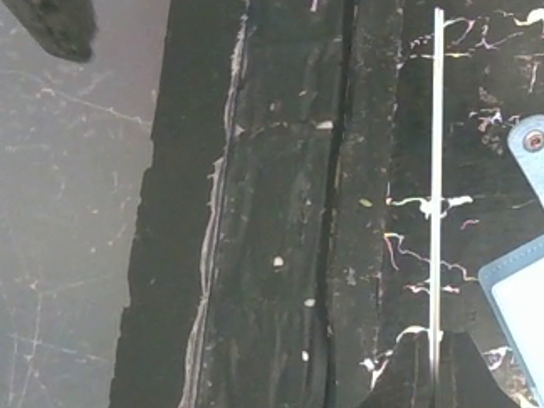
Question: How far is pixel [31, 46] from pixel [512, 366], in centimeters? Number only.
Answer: 39.2

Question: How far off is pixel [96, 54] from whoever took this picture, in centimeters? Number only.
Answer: 50.5

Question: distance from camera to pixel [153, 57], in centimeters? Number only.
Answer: 47.6

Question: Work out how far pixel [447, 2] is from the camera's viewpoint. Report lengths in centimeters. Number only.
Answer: 37.7

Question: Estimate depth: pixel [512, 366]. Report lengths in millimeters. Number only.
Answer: 304

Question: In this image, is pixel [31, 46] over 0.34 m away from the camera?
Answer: Yes

